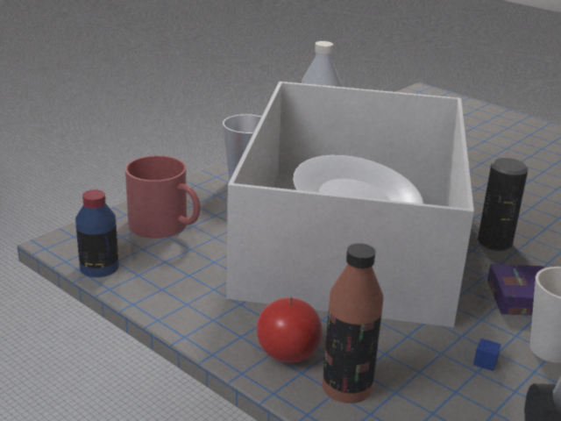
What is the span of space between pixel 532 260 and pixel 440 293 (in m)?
0.247

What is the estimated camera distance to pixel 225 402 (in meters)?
1.860

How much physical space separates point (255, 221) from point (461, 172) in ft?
0.994

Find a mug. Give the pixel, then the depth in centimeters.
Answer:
(159,197), 117.4 centimeters

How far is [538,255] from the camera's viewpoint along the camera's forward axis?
1206 millimetres

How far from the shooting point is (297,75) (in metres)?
3.946

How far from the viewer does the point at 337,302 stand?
2.788 ft

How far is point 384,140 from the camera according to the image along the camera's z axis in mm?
1356

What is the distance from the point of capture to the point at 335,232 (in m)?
1.000

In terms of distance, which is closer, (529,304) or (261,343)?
(261,343)

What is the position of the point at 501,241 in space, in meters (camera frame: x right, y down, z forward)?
(0.331, 0.047, 1.201)

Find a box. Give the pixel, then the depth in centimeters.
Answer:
(514, 288), 107.2 centimeters

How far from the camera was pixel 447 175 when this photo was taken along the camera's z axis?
1.336 metres

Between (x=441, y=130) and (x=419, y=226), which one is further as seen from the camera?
(x=441, y=130)

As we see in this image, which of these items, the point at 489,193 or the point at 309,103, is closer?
the point at 489,193

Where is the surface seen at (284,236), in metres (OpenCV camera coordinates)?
(0.005, 0.033, 1.014)

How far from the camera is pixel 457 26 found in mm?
4885

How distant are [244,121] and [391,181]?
28.7cm

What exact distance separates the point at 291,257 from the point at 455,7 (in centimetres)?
465.5
